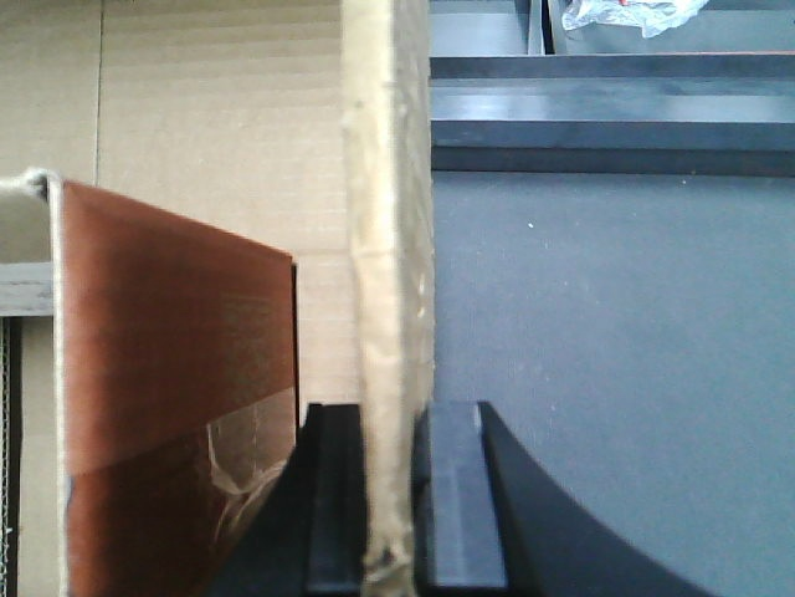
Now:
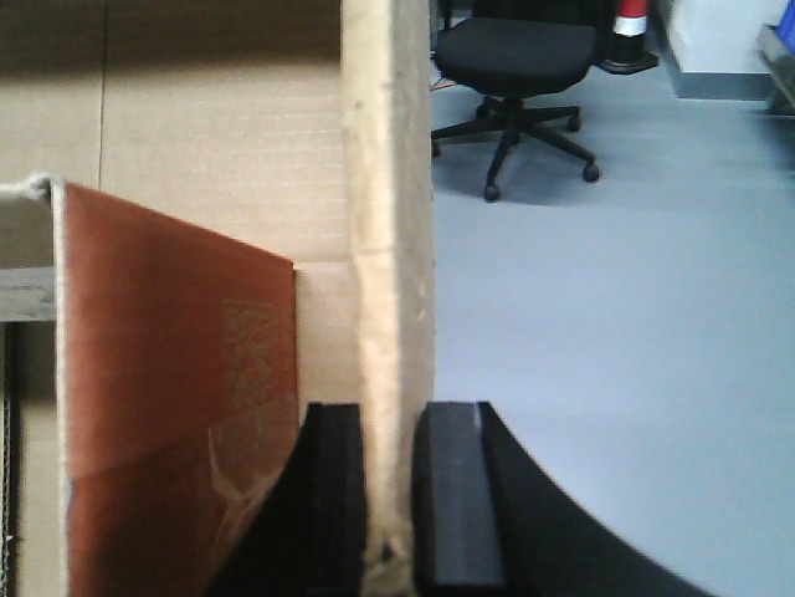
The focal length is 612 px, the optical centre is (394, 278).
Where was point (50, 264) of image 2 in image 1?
[47, 260]
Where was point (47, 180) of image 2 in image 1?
[44, 177]
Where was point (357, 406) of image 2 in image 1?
[357, 407]
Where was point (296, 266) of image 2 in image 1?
[295, 260]
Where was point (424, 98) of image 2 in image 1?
[423, 95]
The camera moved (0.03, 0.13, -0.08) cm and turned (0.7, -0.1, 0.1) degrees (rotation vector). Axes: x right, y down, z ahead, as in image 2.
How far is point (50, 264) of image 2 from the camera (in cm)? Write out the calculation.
Same point in image 1: (47, 260)
Lens distortion: small
Without the rotation = (47, 260) rotated by (-0.7, 0.1, -0.1) degrees = (48, 268)
Shift in y = 268 - 264 = 4 px, too small to triangulate
Depth by eye: about 19.2 cm
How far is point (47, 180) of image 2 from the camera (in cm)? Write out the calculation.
Same point in image 1: (44, 177)
Lens distortion: small
Without the rotation = (44, 177) rotated by (-0.7, 0.1, -0.1) degrees = (46, 185)
Shift in y = 185 - 180 = 5 px, too small to triangulate
Depth by eye: about 13.8 cm
